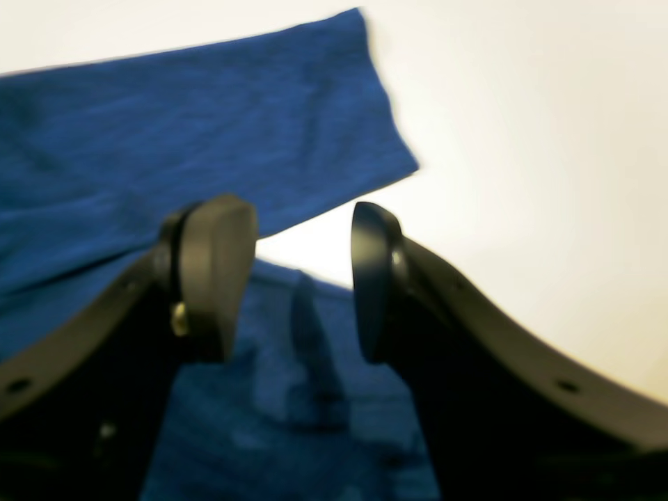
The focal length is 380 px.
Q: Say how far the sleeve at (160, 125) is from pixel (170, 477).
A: 0.174 metres
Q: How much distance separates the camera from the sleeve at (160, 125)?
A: 0.190 metres
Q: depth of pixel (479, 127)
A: 0.222 metres
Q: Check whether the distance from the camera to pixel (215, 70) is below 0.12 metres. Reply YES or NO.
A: NO
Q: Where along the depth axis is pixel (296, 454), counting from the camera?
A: 0.187 metres
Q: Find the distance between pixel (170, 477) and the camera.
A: 0.178 metres
